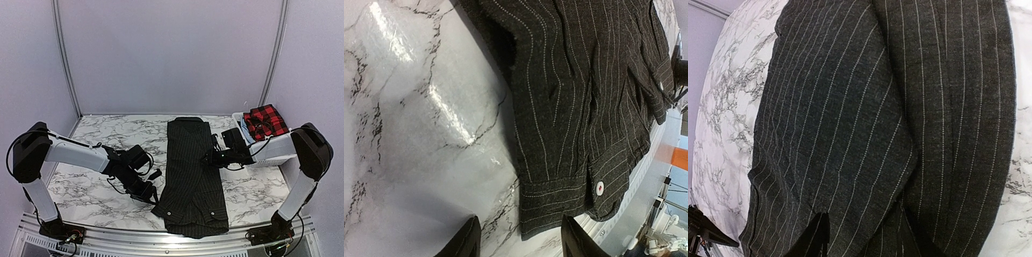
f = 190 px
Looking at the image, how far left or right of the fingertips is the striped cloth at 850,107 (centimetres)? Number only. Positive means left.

0.4

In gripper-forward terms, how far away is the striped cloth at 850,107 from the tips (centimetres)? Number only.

4.8

